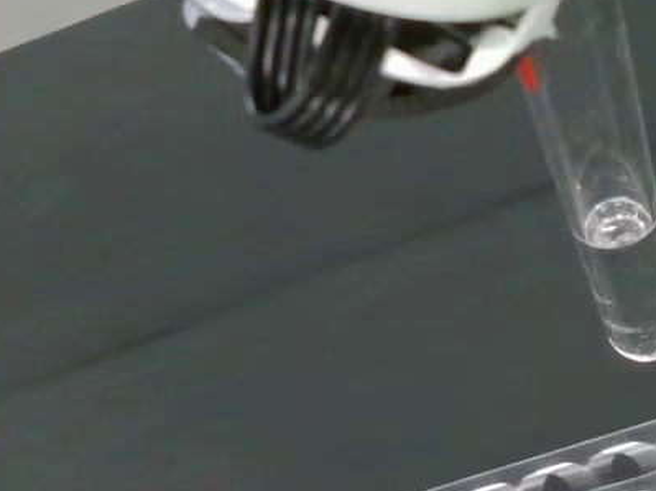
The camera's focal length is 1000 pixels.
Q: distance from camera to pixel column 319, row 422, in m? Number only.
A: 0.459
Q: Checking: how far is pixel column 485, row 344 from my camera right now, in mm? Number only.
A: 462
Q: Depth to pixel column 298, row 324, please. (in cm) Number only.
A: 50.3
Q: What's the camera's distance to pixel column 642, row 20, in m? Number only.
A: 0.586
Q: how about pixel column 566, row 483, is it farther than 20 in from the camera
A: No
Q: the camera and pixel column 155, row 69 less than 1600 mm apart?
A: Yes
